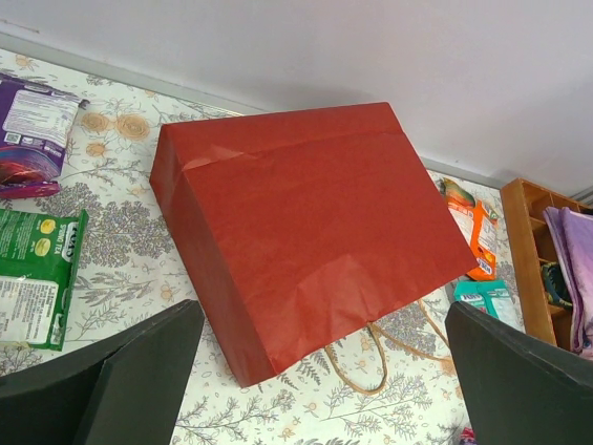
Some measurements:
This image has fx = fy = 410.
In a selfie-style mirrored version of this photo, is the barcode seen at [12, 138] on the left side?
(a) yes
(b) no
b
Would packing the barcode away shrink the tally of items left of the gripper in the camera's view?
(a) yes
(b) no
a
